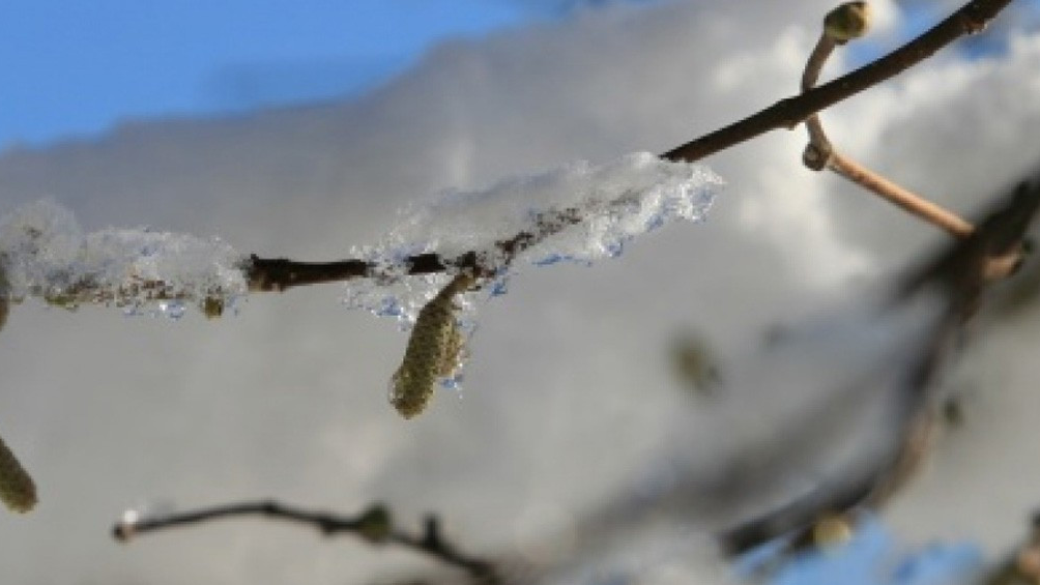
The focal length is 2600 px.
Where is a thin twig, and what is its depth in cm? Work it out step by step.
Location: (860, 171)
Edges: (802, 84), (953, 235)
Span in the image = √((953 − 802)² + (235 − 84)²) = 214 px
Real span ≈ 2.5 cm
Distance from the camera = focal length × real span ÷ span in the image = 2600 × 2.5 ÷ 214 = 30.4 cm
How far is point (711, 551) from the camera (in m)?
0.44
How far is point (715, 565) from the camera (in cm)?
44.0
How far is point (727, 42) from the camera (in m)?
0.40
